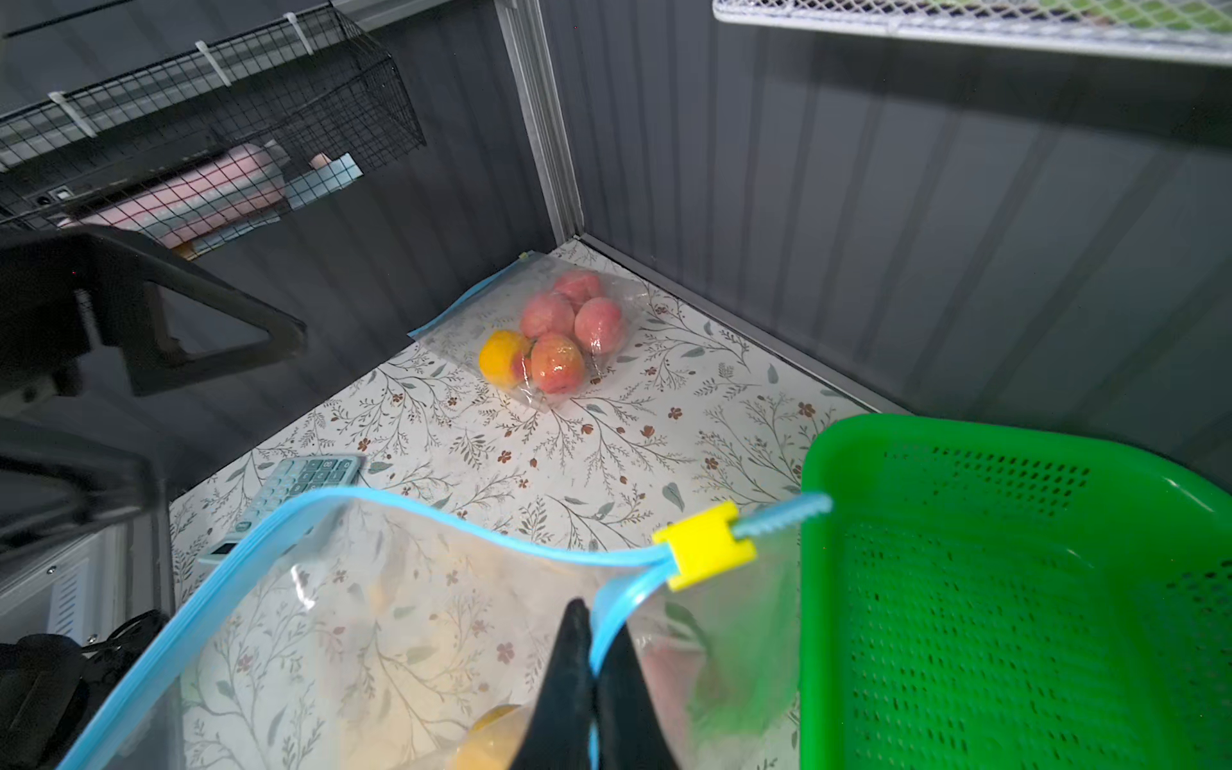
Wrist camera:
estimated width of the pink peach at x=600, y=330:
6 cm
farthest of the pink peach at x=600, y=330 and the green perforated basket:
The pink peach
